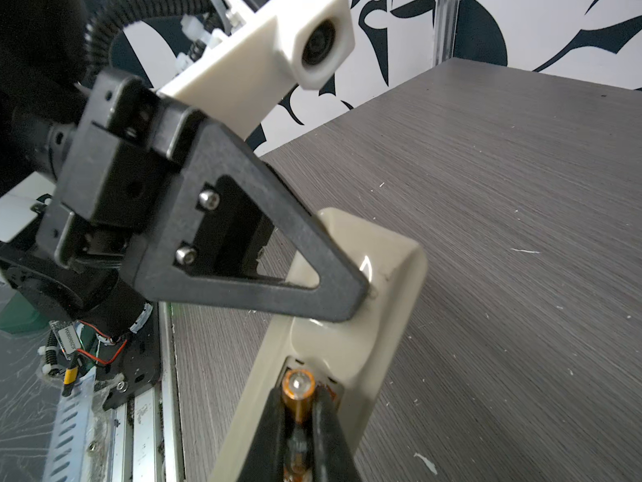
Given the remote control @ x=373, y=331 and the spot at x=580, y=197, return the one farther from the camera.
The spot at x=580, y=197

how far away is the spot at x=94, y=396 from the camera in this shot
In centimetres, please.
26.7cm

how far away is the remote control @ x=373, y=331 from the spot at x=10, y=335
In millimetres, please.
545mm

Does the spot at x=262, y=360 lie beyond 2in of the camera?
Yes

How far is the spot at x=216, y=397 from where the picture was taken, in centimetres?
25.7cm

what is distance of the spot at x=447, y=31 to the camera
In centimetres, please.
66.9cm

